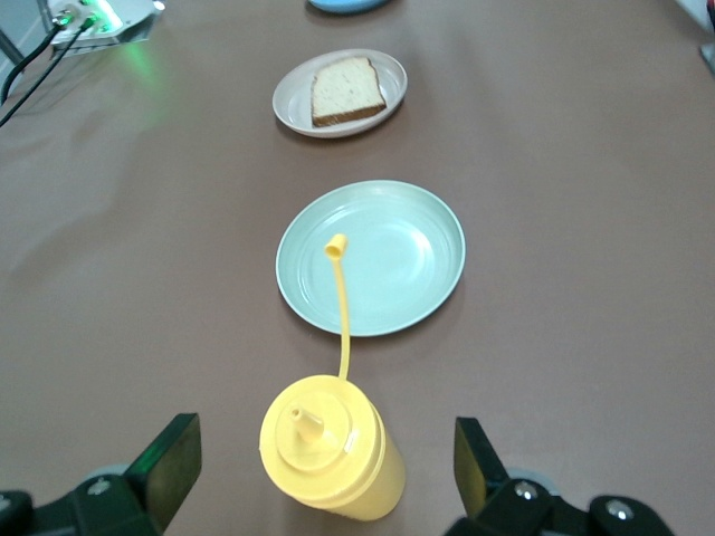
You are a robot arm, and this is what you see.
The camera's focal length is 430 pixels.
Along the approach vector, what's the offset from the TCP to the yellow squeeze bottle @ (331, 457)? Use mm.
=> 34
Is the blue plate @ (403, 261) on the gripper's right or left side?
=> right
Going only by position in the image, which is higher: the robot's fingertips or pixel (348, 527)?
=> The robot's fingertips
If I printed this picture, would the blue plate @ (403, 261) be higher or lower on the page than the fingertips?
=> Higher
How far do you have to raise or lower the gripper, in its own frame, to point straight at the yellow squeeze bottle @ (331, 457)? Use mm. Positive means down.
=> 32
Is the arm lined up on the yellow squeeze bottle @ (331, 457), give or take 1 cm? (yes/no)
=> No
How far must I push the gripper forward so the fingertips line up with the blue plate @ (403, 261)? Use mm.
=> 301
